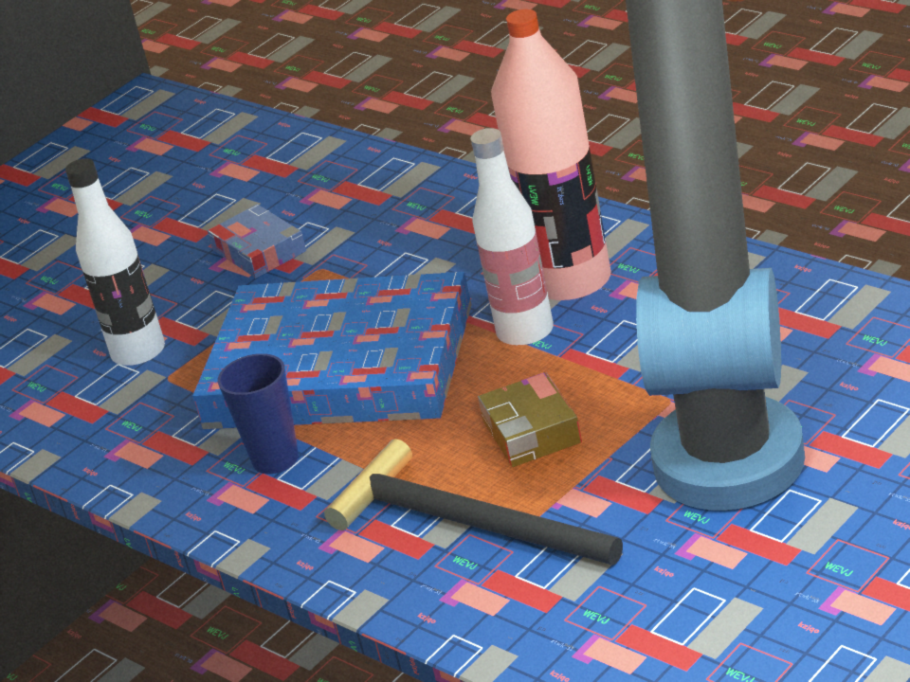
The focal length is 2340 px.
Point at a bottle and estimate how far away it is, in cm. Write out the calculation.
Pixel: (551, 159)
Endpoints: (506, 162), (588, 146)
Apparent size = sqrt((588 - 506)^2 + (162 - 146)^2) = 84 px
Actual size ≈ 8.4 cm
Distance = focal length * actual size / apparent size = 2340 * 8.4 / 84 = 234.0 cm
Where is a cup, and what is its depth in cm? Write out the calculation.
Pixel: (261, 410)
Endpoints: (243, 357), (290, 466)
Apparent size = sqrt((290 - 243)^2 + (466 - 357)^2) = 119 px
Actual size ≈ 11.6 cm
Distance = focal length * actual size / apparent size = 2340 * 11.6 / 119 = 228.1 cm
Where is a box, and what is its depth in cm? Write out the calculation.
Pixel: (346, 346)
Endpoints: (209, 356), (459, 344)
Apparent size = sqrt((459 - 209)^2 + (356 - 344)^2) = 250 px
Actual size ≈ 25.7 cm
Distance = focal length * actual size / apparent size = 2340 * 25.7 / 250 = 240.6 cm
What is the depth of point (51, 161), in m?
2.91
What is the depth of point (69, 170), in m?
2.39
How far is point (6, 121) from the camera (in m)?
2.91
